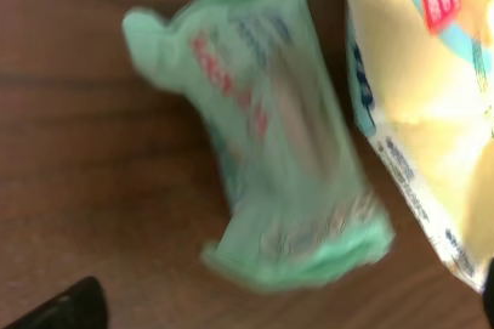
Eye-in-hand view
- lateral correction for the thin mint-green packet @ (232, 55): left
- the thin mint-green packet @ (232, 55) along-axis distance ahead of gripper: 67 millimetres
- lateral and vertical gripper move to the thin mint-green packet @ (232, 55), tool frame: left 18 millimetres; up 47 millimetres
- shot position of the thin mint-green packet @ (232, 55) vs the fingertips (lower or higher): higher
